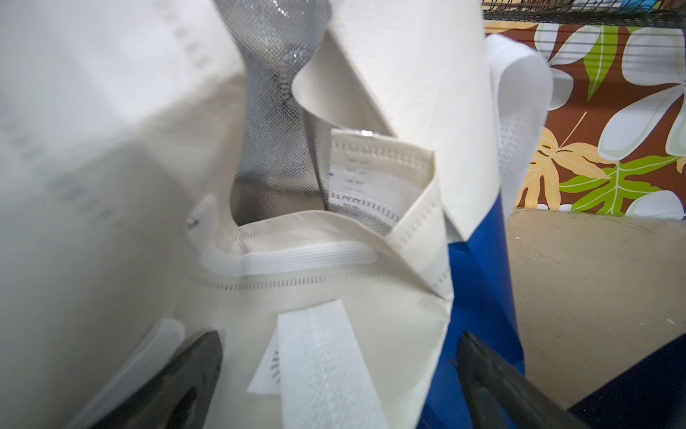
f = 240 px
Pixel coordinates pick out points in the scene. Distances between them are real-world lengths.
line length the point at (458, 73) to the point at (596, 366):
0.308 m.
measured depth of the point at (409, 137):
0.073 m.
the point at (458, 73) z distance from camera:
0.073 m.
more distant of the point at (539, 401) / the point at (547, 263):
The point at (547, 263).
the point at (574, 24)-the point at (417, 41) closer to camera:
The point at (417, 41).
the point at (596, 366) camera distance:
0.224 m.
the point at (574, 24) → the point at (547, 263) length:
0.342 m.
